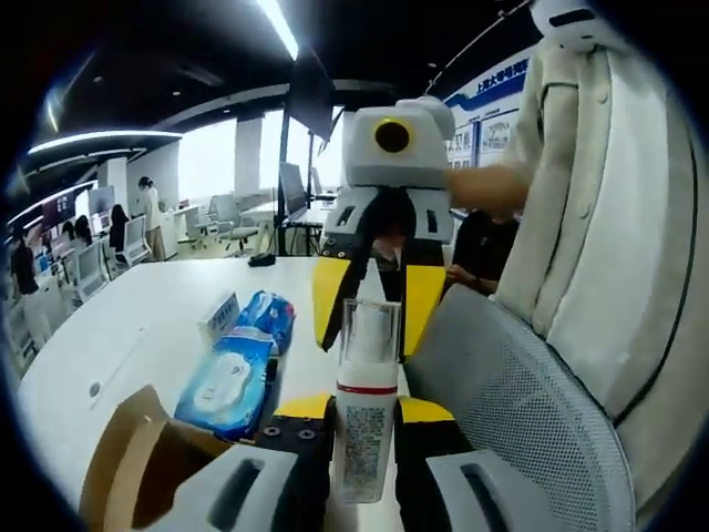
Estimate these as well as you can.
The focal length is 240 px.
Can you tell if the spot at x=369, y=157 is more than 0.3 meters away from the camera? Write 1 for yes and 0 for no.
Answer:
0
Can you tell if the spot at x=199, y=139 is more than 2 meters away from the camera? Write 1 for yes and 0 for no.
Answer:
1
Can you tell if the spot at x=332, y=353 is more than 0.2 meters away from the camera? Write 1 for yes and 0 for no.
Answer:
1
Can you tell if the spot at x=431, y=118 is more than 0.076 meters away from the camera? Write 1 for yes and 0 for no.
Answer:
1
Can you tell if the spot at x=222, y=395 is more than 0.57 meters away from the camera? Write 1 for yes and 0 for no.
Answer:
0
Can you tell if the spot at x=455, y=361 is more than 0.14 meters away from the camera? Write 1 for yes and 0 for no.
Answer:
1
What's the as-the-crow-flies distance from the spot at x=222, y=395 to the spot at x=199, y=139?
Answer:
5.176 meters.
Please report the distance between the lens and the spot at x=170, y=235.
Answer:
2.721 meters.
